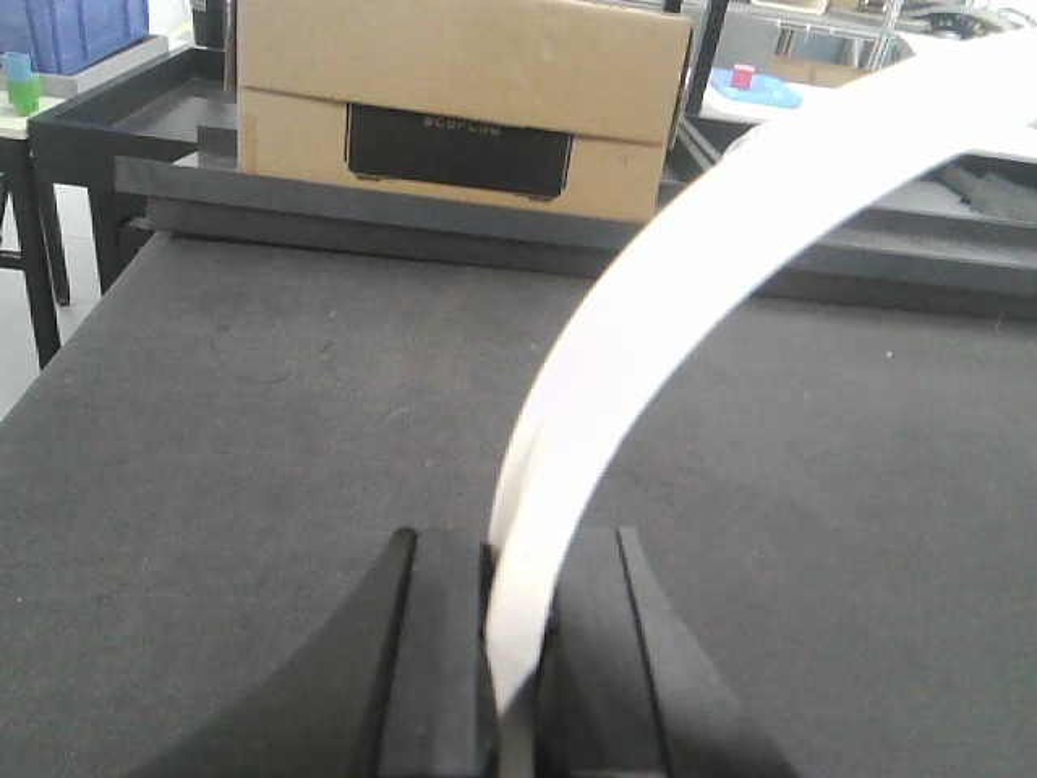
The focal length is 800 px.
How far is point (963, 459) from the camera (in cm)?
72.3
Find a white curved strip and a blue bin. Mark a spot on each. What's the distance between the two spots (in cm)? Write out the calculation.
White curved strip: at (681, 276), depth ≈ 8.7 cm
Blue bin: at (73, 29), depth ≈ 137.9 cm
Gap in the image plane ≈ 92.5 cm
Depth gap = 137.9 − 8.7 = 129.2 cm
Distance = √(gap in the image plane² + depth gap²) = √(92.5² + 129.2²) = 158.9 cm
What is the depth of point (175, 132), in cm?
140.3
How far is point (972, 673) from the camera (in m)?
0.510
